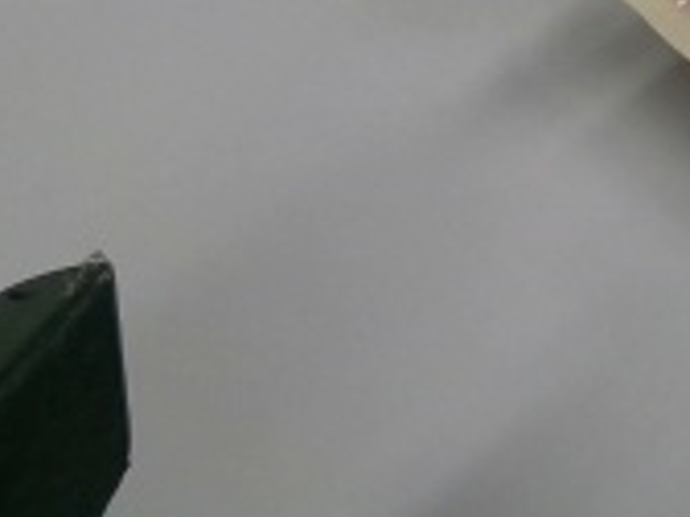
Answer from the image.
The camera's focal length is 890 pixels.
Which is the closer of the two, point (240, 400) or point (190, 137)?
point (240, 400)
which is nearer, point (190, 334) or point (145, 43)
point (190, 334)
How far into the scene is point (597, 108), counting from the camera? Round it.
around 0.20 m
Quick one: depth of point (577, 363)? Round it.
around 0.16 m
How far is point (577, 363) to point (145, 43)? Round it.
around 0.14 m
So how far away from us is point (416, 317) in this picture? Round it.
around 0.17 m
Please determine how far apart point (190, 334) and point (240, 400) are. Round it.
around 0.02 m
